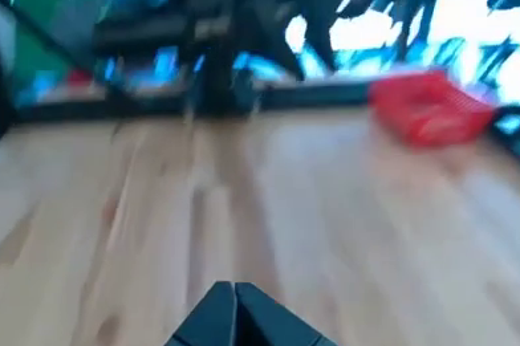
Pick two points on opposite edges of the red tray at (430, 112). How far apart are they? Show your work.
True size ≈ 15.6 cm
Edges: (382, 79), (473, 138)
Size in the image = √((473 - 382)² + (138 - 79)²) = 108 px
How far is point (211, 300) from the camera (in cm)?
9.4
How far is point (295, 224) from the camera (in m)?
0.464
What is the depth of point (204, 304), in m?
0.091
